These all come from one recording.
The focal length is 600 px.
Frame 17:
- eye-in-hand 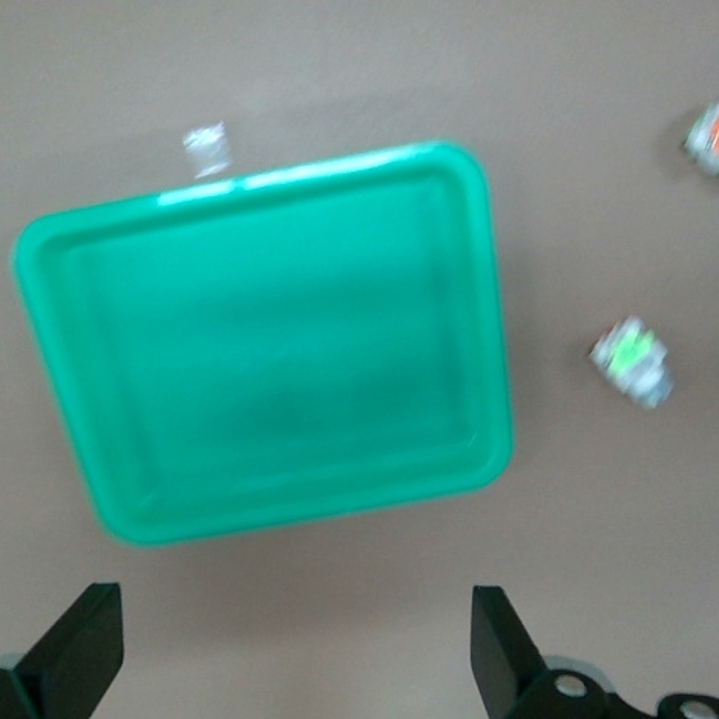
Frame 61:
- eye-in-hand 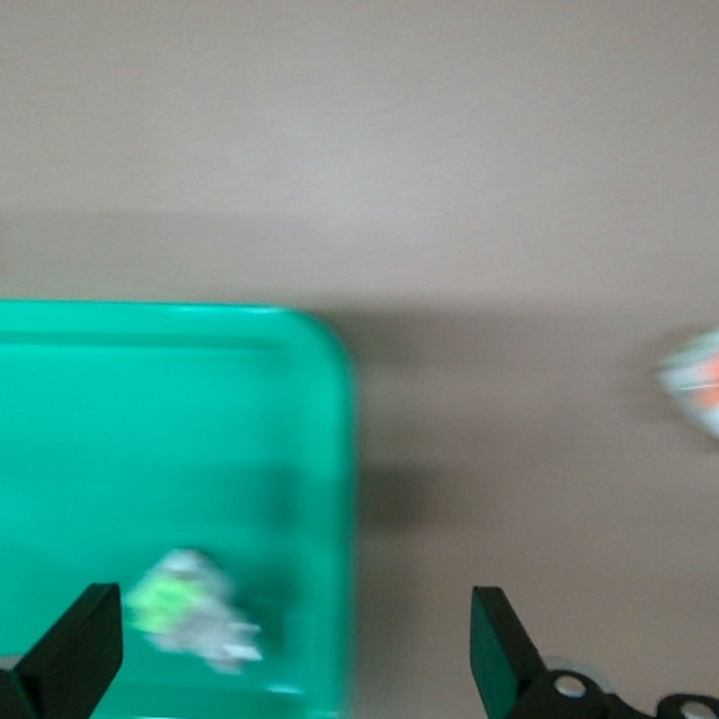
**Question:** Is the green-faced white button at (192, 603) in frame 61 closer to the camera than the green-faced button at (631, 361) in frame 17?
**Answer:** Yep.

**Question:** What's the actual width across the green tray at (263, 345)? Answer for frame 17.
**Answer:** ~33.6 cm.

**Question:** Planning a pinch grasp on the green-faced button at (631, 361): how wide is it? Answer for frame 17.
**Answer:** ~5.0 cm.

